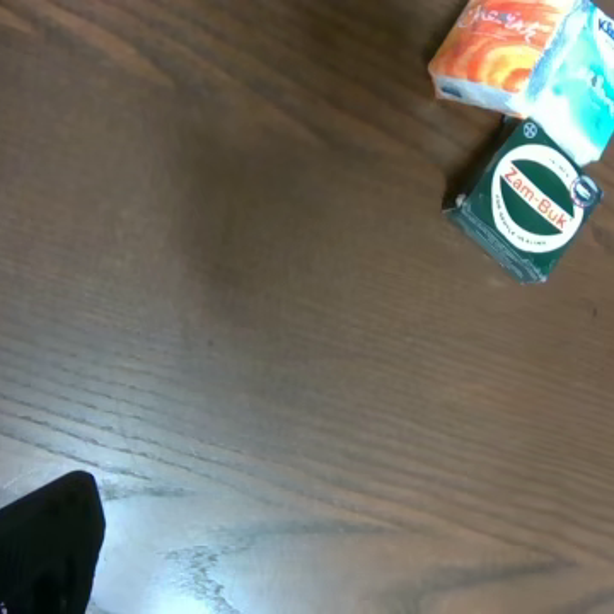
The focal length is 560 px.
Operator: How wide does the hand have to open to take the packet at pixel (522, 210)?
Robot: 6.1 cm.
